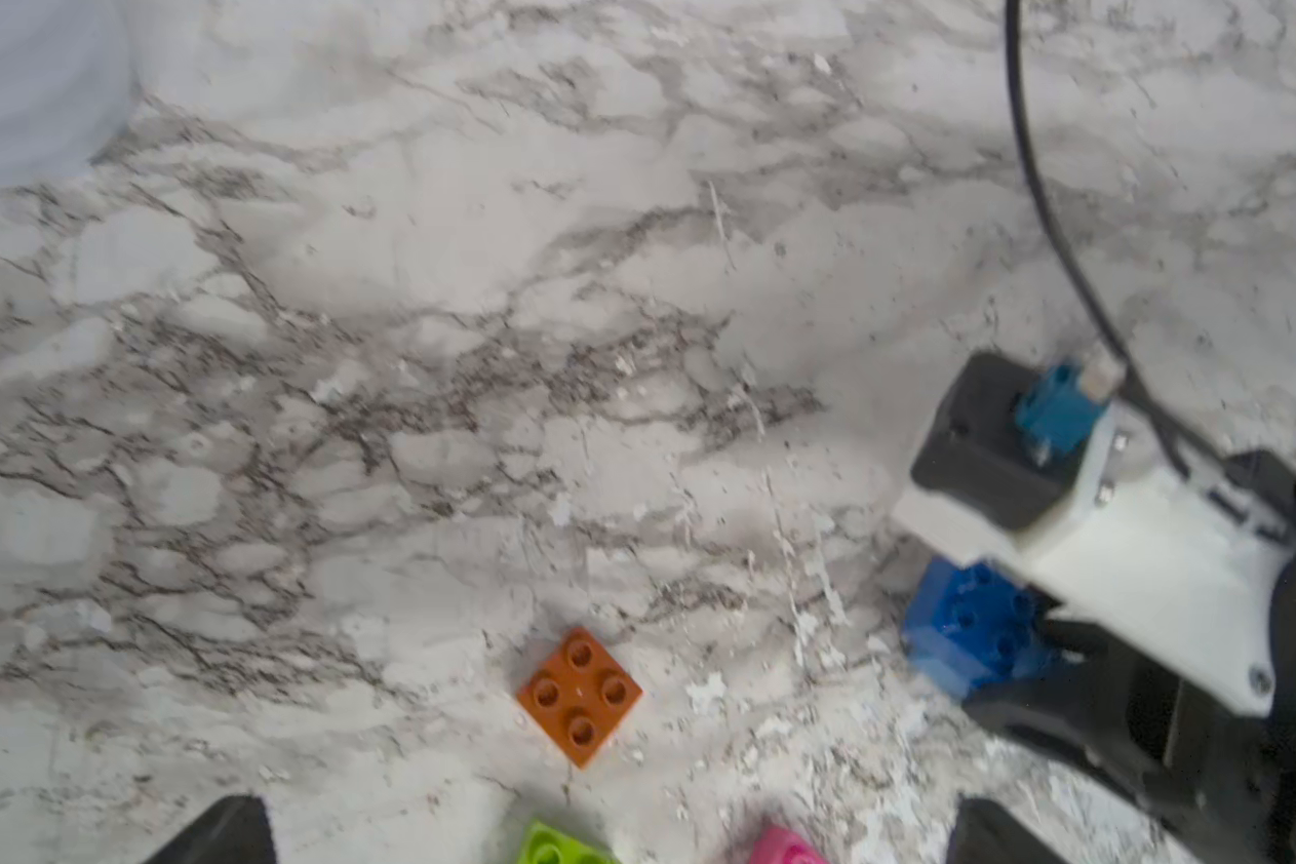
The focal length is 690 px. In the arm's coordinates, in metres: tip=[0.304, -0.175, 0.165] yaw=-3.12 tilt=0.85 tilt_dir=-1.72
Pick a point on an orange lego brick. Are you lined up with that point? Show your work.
Orange lego brick: pixel (577, 694)
Spot straight below the gripper: (515, 762)
Offset right in the picture ≈ 0.018 m
Offset up in the picture ≈ 0.020 m
Picture right, in the arm's axes = (cos(yaw), sin(yaw)) = (cos(-3.12), sin(-3.12)) = (-1.000, -0.022)
Picture up, in the arm's axes = (-sin(yaw), cos(yaw)) = (0.022, -1.000)
Move = offset right · picture right + offset up · picture up = 0.018 · (-1.000, -0.022) + 0.020 · (0.022, -1.000) = (-0.018, -0.020) m
New position = tip + move = (0.304, -0.175) + (-0.018, -0.020) = (0.286, -0.195) m
Distance to move = √((-0.018)² + (-0.020)²) = 0.027 m
Lined up (within 0.02 m)? 0.027 ≥ 0.02, so no
